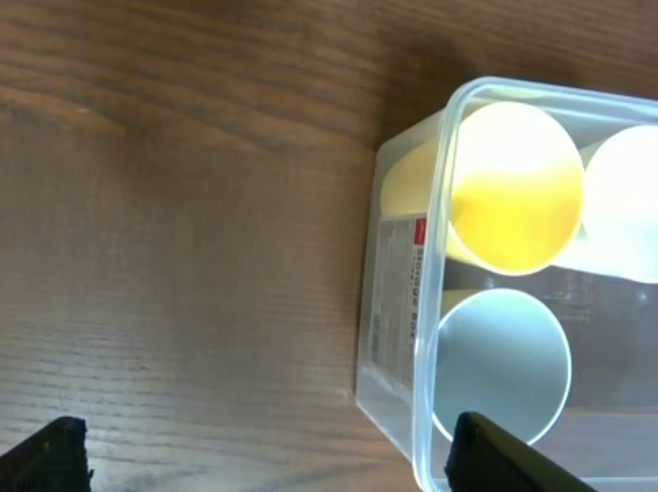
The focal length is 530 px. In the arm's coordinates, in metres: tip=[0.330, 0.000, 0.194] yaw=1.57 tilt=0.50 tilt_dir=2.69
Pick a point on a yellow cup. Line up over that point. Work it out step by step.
Yellow cup: pixel (518, 190)
Going straight down, the gripper lands at: (175, 320)
Error right in the image ≈ 0.166 m
Error up in the image ≈ 0.070 m
Image right, in the arm's axes = (cos(yaw), sin(yaw)) = (cos(1.57), sin(1.57)) = (0.001, 1.000)
Image up, in the arm's axes = (-sin(yaw), cos(yaw)) = (-1.000, 0.001)
Move = error right × image right + error up × image up = 0.166 × (0.001, 1.000) + 0.070 × (-1.000, 0.001) = (-0.070, 0.166) m
Target = tip + move = (0.330, 0.000) + (-0.070, 0.166) = (0.260, 0.166) m
Length of the move = √((-0.070)² + 0.166²) = 0.180 m
Lined up before moving (within 0.02 m)? 0.180 ≥ 0.02, so no
